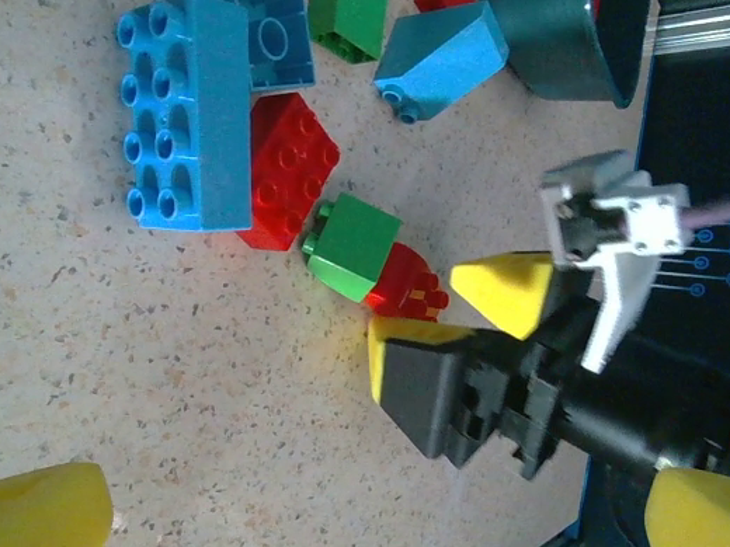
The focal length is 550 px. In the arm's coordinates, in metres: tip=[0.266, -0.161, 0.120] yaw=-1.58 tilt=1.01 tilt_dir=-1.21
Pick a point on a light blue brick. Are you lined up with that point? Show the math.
Light blue brick: pixel (280, 49)
Where the gripper would land, going straight down: (59, 378)
Error right in the image ≈ 0.068 m
Error up in the image ≈ 0.100 m
Image right, in the arm's axes = (cos(yaw), sin(yaw)) = (cos(-1.58), sin(-1.58)) = (-0.009, -1.000)
Image up, in the arm's axes = (-sin(yaw), cos(yaw)) = (1.000, -0.009)
Move = error right × image right + error up × image up = 0.068 × (-0.009, -1.000) + 0.100 × (1.000, -0.009) = (0.099, -0.069) m
New position = tip + move = (0.266, -0.161) + (0.099, -0.069) = (0.365, -0.230) m
Length of the move = √(0.099² + (-0.069)²) = 0.121 m
Lined up (within 0.02 m)? 0.121 ≥ 0.02, so no
